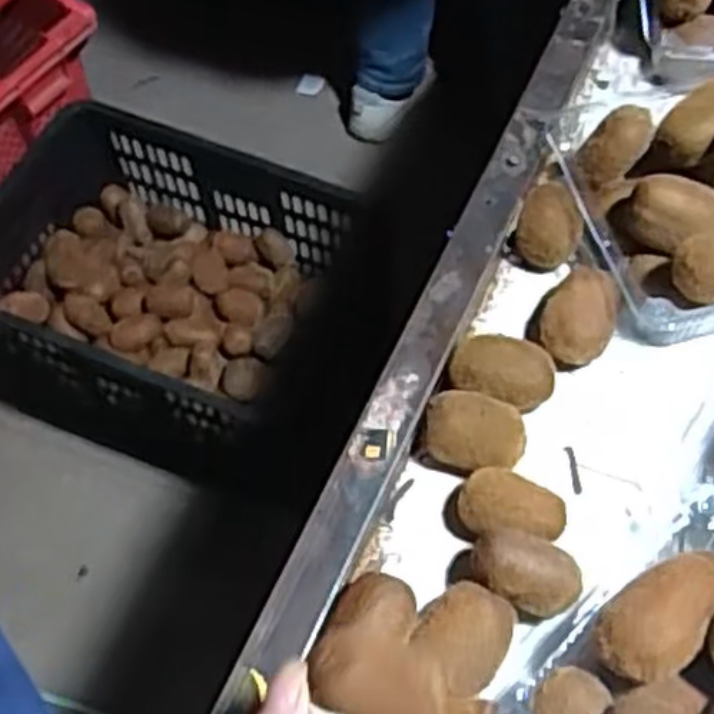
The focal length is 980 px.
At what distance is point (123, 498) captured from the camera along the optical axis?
139.0 centimetres

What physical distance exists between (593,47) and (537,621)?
0.40 meters

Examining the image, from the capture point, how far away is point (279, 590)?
48.6 centimetres

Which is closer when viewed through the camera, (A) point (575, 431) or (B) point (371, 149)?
(A) point (575, 431)

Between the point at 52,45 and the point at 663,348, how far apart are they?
1120 millimetres

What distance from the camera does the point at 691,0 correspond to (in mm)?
642

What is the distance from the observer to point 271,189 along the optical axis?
1.33 m

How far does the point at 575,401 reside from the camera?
566 millimetres

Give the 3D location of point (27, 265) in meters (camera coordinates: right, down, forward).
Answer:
(-0.446, -0.120, 1.421)

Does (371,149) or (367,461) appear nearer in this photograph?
(367,461)

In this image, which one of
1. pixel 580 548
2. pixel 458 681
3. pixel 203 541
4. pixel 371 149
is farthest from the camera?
pixel 371 149

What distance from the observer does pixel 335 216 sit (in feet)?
4.36

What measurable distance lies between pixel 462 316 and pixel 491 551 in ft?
0.48

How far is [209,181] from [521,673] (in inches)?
39.75

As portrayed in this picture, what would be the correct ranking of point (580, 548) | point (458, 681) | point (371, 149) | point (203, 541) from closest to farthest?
point (458, 681)
point (580, 548)
point (203, 541)
point (371, 149)

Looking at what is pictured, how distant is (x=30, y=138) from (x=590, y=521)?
44.80 inches

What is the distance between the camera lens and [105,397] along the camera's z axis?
1315 mm

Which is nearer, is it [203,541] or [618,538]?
[618,538]

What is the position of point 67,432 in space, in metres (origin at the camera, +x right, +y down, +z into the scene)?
(-0.405, 0.112, 1.438)

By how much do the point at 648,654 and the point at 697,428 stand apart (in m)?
0.17

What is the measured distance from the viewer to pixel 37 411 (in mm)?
1455

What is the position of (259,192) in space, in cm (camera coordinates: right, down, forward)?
(-12.4, -21.5, 134.7)

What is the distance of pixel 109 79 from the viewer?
1.82m
